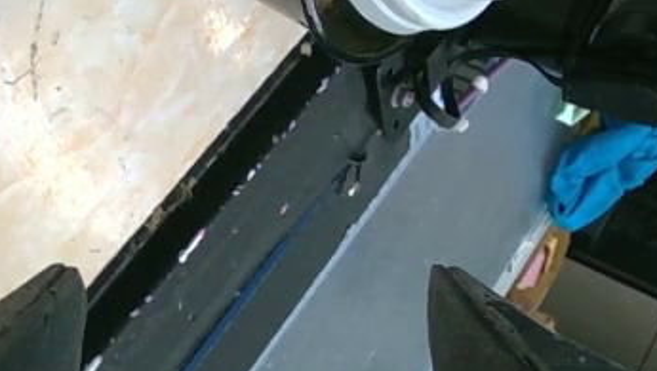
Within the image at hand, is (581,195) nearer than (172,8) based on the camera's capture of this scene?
No

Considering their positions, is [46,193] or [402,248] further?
[402,248]

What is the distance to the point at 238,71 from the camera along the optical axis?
31.1 centimetres

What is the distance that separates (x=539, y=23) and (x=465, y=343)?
1.045 ft

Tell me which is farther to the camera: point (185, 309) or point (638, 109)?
point (638, 109)

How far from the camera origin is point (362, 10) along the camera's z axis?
0.474ft

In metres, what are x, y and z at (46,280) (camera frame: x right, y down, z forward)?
(-0.046, 0.016, 0.131)

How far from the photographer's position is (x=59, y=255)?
26.6cm

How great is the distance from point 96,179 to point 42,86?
0.046m

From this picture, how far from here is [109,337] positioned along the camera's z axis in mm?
313

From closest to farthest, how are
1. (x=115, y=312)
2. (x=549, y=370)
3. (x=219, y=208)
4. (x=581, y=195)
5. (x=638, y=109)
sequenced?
(x=549, y=370) < (x=115, y=312) < (x=219, y=208) < (x=638, y=109) < (x=581, y=195)

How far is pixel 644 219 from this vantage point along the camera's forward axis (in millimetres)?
4351

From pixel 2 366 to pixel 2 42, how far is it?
0.135m

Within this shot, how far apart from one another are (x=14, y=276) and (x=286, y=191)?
0.507 feet

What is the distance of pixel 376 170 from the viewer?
0.452 metres

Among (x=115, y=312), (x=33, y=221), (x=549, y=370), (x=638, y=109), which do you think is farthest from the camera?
(x=638, y=109)

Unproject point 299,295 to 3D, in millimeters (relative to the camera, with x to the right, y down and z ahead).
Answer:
(-16, 58, 437)

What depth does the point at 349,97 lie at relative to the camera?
0.397 meters

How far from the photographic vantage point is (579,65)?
1.296ft

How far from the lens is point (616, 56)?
1.262ft

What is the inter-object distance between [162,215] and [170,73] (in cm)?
6.3

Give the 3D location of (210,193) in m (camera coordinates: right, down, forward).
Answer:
(-0.049, 0.003, 0.336)

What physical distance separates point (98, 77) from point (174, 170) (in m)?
0.064
